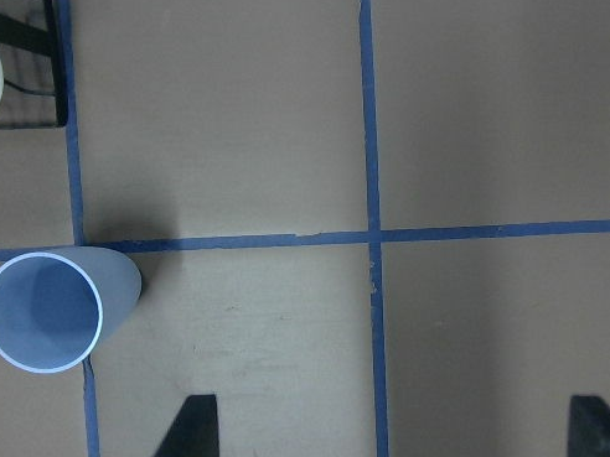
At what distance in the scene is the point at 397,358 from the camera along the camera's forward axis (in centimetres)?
47.3

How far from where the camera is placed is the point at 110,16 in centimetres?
46.2

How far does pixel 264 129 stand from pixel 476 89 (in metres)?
0.173

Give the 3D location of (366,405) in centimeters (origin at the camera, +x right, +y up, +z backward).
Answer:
(5.1, -14.6, -47.9)

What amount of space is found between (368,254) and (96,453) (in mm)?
284

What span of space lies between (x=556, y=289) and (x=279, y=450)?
0.264 m

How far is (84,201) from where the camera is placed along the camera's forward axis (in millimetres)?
481

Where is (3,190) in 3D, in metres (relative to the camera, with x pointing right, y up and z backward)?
(-0.246, 0.032, -0.485)

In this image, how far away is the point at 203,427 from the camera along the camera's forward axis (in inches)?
5.36

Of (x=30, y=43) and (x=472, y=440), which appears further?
(x=472, y=440)

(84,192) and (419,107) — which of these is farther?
(84,192)

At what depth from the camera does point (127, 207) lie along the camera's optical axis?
479 mm

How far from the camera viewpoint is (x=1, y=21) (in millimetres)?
378

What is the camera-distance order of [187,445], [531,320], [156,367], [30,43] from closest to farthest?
[187,445], [30,43], [531,320], [156,367]

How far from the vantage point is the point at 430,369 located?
1.547 ft

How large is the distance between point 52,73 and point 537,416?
479 mm

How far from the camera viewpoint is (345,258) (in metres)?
0.468

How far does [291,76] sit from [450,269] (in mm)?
202

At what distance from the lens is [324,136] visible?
458 millimetres

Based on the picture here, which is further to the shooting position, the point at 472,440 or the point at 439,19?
the point at 472,440

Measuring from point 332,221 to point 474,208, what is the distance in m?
0.115

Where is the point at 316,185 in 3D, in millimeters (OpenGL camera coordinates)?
(10, 35, -463)

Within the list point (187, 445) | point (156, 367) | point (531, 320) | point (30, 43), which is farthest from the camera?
point (156, 367)
